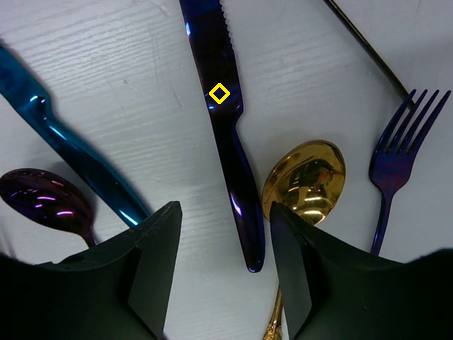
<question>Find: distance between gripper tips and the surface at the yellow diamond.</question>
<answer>6.0 cm</answer>
